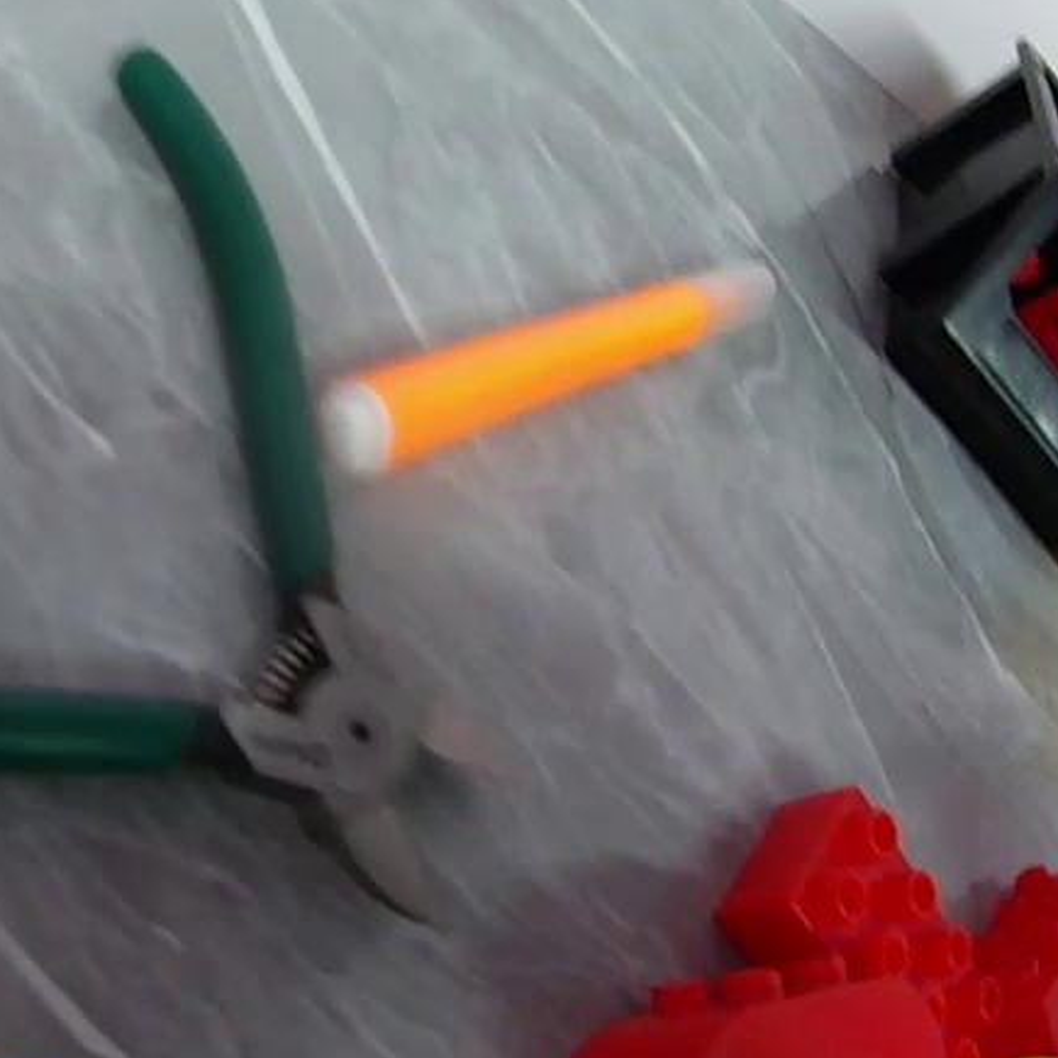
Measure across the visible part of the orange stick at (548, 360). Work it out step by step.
Actual size ≈ 1.6 cm
Endpoints: (534, 319), (562, 402)
Size in the image = √((562 − 534)² + (402 − 319)²) = 88 px
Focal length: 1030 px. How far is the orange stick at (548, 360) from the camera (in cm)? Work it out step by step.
Depth = focal length × actual size ÷ size in the image = 1030 × 1.6 ÷ 88 = 18.7 cm
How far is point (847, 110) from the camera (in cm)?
35.5
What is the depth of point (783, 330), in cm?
25.8
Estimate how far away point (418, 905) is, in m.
0.14
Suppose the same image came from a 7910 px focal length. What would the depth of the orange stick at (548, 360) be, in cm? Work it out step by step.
Depth = focal length × actual size ÷ size in the image = 7910 × 1.6 ÷ 88 = 143.8 cm
